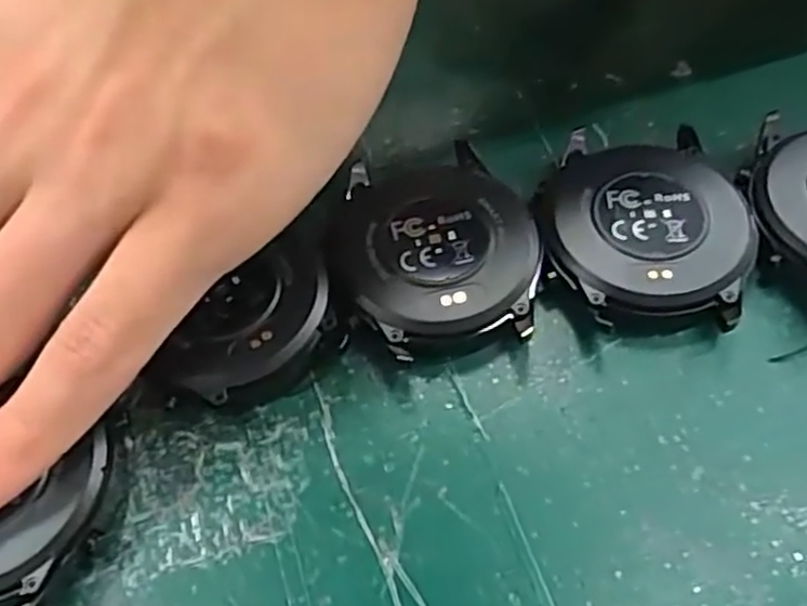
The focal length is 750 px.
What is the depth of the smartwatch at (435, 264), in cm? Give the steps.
Edges: (456, 141), (455, 343)
True size ≈ 4.4 cm
Size in the image = sqrt((456 - 455)^2 + (343 - 141)^2) = 202 px
Depth = focal length * true size / size in the image = 750 * 4.4 / 202 = 16.3 cm
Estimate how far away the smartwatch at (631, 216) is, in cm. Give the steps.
Edges: (537, 224), (757, 224)
True size ≈ 4.8 cm
Size in the image = 757 - 537 = 220 px
Depth = focal length * true size / size in the image = 750 * 4.8 / 220 = 16.4 cm
